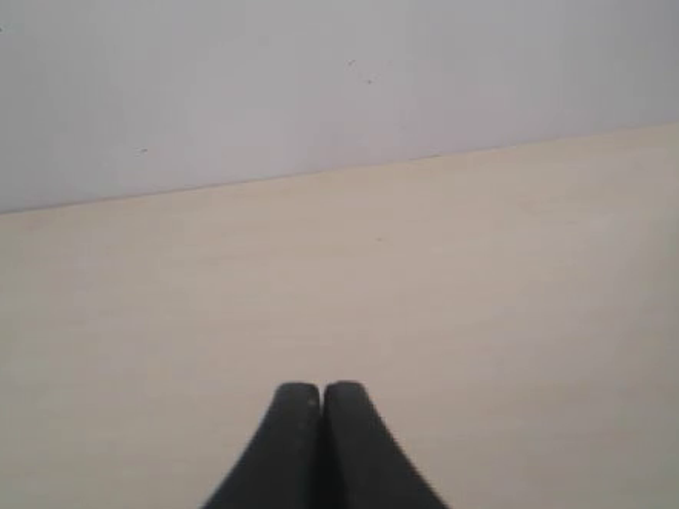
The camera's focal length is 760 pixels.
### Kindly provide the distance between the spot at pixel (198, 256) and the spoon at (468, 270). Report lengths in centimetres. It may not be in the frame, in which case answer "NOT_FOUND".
NOT_FOUND

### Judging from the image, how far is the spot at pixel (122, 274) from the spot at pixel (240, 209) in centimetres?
approx. 12.0 centimeters

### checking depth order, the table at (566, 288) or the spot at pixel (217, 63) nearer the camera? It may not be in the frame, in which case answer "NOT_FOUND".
the table at (566, 288)

